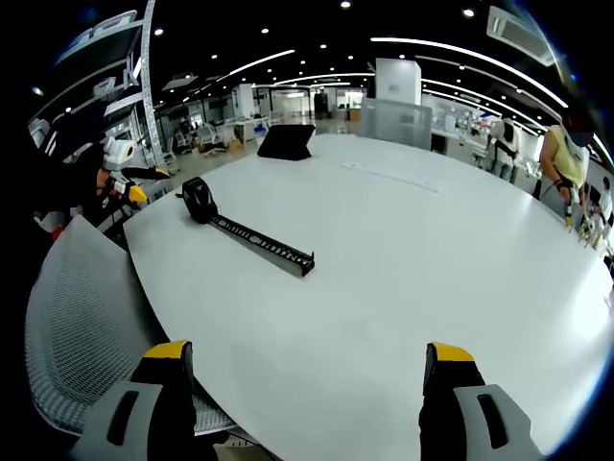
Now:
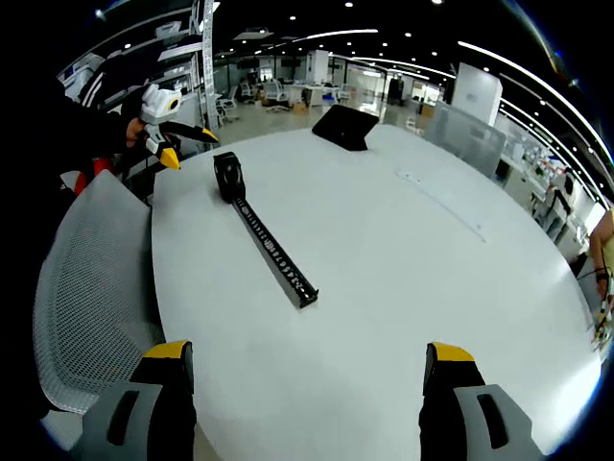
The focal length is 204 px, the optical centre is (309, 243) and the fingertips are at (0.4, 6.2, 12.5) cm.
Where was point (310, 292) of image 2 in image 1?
[306, 259]
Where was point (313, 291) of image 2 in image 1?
[308, 257]
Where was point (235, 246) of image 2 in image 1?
[222, 251]
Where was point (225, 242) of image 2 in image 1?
[212, 251]
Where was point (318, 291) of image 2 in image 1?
[312, 256]
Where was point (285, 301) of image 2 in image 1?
[286, 275]
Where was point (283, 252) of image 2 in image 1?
[270, 239]
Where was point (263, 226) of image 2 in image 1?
[244, 227]
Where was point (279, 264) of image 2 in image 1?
[270, 249]
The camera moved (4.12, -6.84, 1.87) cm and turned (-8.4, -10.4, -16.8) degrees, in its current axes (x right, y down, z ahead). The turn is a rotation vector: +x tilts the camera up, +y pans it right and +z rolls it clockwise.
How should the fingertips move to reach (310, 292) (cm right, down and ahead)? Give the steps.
Same point in image 1: (306, 259)
Lens distortion: small
Without the rotation = (306, 259) rotated by (8.4, 10.4, 16.8) degrees = (343, 233)
Parallax in y = 233 − 292 = -59 px
Pixels from centre = 233 − 243 = -10 px
Depth = (focal length × move down − pixels from centre × move ahead) ÷ parallax = (204 × (-6.84) − (-10) × 1.87) ÷ (-59) = (-1395.36 − (-18.7)) ÷ (-59) = -1376.66 ÷ (-59) = 23.3 cm
Right of the camera = (x − centre x) × depth ÷ focal length = (310 − 309) × 23.3 ÷ 204 = 0.1 cm
Down from the camera = (y − centre y) × depth ÷ focal length = (292 − 243) × 23.3 ÷ 204 = 5.6 cm
From the fingertips = (right, down, depth) − fingertips = (0.1, 5.6, 23.3) − (0.4, 6.2, 12.5) = (-0.3, -0.6, 10.8) cm
Would closing now pinch that exact spot? no
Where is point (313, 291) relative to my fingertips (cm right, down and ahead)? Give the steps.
Same point in image 1: (308, 257)
Lens distortion: small
Without the rotation = (308, 257) rotated by (8.4, 10.4, 16.8) degrees = (345, 232)
Parallax in y = 232 − 291 = -59 px
Pixels from centre = 232 − 243 = -11 px
Depth = (focal length × move down − pixels from centre × move ahead) ÷ parallax = (204 × (-6.84) − (-11) × 1.87) ÷ (-59) = (-1395.36 − (-20.57)) ÷ (-59) = -1374.79 ÷ (-59) = 23.3 cm
Right of the camera = (x − centre x) × depth ÷ focal length = (313 − 309) × 23.3 ÷ 204 = 0.5 cm
Down from the camera = (y − centre y) × depth ÷ focal length = (291 − 243) × 23.3 ÷ 204 = 5.5 cm
From the fingertips = (right, down, depth) − fingertips = (0.5, 5.5, 23.3) − (0.4, 6.2, 12.5) = (0.1, -0.7, 10.8) cm
Would closing now pinch that exact spot? no
